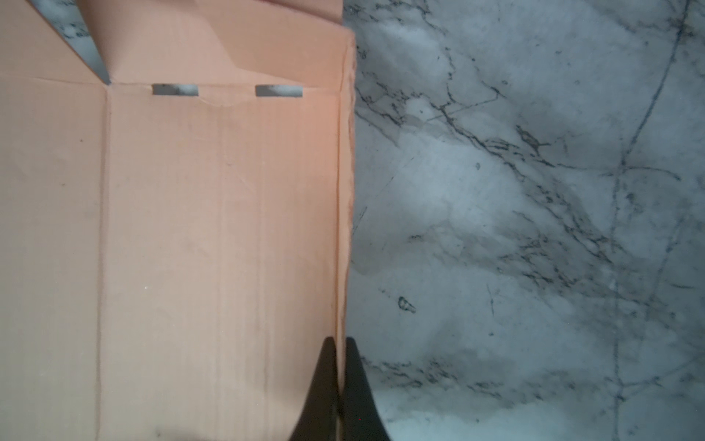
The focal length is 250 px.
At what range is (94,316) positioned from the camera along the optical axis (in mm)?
100

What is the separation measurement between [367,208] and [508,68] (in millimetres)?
94

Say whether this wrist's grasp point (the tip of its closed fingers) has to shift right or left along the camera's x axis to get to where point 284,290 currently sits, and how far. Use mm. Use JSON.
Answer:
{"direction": "left", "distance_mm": 25}

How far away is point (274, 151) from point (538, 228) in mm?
124

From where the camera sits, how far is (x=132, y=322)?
0.330 ft

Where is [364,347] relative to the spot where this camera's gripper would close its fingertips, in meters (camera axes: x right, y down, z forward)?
(0.009, 0.005, 0.014)

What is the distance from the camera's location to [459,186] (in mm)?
115

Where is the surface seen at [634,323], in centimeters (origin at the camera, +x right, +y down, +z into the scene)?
(13.2, 4.6, 11.2)

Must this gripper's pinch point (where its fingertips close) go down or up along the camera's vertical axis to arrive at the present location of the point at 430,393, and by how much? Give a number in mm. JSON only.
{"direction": "down", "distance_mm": 23}

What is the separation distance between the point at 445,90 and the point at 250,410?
157mm

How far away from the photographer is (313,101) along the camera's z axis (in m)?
0.10

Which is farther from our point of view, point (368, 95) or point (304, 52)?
point (368, 95)

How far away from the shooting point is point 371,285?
0.11 meters

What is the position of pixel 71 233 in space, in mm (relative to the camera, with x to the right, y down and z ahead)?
(-111, 8, 100)

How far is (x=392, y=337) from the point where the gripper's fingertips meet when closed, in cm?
2.6

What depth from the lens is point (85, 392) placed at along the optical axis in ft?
0.32

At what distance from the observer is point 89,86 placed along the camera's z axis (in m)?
0.10

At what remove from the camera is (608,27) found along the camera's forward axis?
122 mm

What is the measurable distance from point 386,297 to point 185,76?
124 mm

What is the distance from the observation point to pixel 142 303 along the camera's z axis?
10.1 centimetres

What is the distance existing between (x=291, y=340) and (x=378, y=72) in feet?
0.39

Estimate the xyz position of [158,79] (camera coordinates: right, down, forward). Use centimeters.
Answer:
(-7.8, -5.3, 10.4)

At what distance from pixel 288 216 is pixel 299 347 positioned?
51 millimetres
